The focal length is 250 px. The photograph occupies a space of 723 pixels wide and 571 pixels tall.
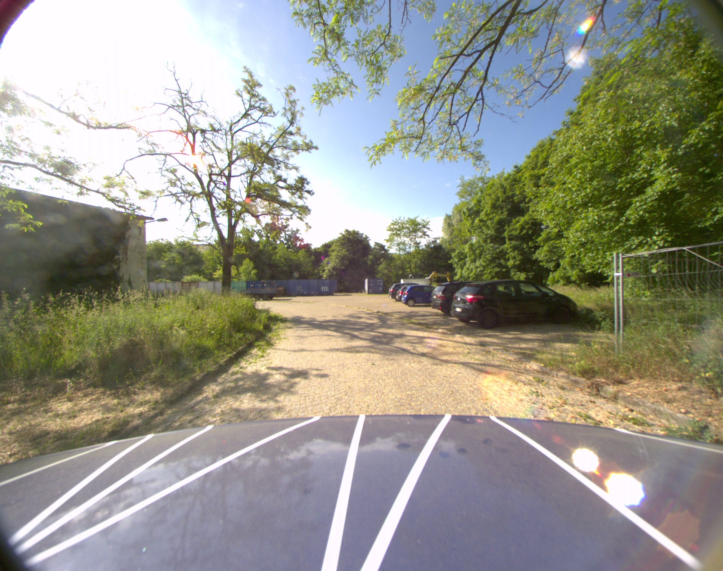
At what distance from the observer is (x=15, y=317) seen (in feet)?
17.8

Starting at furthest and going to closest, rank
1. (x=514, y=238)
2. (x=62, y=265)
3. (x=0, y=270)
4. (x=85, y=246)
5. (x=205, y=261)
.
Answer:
(x=205, y=261)
(x=514, y=238)
(x=85, y=246)
(x=62, y=265)
(x=0, y=270)

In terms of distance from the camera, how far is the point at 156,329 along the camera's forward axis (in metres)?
5.11

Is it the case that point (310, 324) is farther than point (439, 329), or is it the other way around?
point (310, 324)

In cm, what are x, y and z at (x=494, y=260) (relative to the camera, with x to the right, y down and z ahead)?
(1482, -307, 2847)

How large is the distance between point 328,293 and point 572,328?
34.0m

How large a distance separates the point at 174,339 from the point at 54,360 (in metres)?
1.85

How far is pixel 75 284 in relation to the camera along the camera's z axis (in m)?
11.0

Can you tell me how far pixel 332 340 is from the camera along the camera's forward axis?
26.4ft

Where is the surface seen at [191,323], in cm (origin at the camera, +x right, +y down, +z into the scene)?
(-404, 84, 599)

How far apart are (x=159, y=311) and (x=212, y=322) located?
176 centimetres

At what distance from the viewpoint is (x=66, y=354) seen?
4.53 m

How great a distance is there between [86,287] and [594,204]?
75.7ft

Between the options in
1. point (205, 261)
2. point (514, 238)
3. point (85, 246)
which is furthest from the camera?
point (205, 261)

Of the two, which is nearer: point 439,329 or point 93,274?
point 439,329

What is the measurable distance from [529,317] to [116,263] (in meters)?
18.8

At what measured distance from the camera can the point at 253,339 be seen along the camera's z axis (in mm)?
7974

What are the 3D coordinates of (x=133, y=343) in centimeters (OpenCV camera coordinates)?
(-437, 104, 484)

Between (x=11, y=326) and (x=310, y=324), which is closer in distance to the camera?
(x=11, y=326)

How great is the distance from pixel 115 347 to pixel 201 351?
1.37m

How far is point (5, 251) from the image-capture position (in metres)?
9.00

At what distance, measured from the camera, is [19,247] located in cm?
918

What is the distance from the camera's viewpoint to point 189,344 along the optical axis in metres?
5.27
